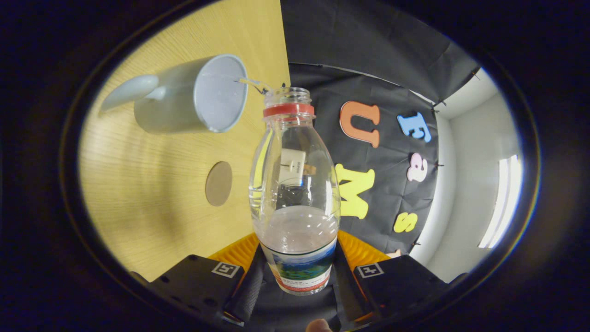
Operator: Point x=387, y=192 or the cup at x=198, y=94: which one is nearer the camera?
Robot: the cup at x=198, y=94
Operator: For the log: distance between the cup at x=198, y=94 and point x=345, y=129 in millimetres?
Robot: 922 millimetres
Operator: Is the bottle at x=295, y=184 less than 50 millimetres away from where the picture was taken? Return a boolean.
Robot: false
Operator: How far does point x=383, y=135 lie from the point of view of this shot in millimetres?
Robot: 923 millimetres
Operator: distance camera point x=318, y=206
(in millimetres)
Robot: 89 millimetres
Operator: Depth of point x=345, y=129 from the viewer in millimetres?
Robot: 886 millimetres
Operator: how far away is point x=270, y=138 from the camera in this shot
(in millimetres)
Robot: 90 millimetres
